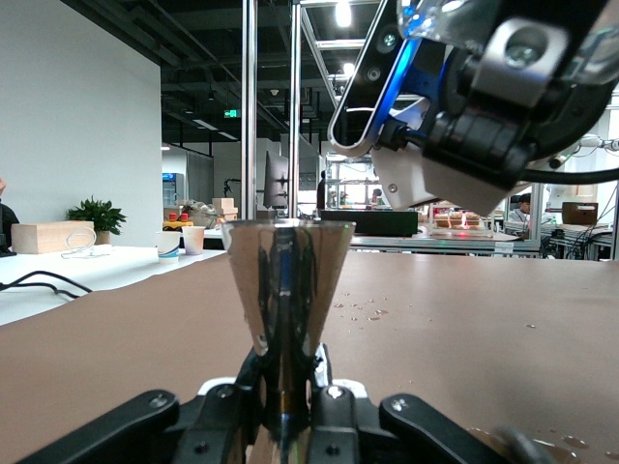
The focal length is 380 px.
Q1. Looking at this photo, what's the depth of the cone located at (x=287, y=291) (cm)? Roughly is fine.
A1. Around 10 centimetres

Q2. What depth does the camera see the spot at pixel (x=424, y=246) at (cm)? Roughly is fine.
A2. Around 178 centimetres

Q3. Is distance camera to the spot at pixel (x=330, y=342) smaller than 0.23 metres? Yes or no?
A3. No

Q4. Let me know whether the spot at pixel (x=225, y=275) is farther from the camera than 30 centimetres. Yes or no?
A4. Yes

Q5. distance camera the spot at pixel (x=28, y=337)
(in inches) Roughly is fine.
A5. Around 17 inches

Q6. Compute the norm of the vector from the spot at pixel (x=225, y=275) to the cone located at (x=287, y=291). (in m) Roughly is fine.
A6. Around 0.73 metres

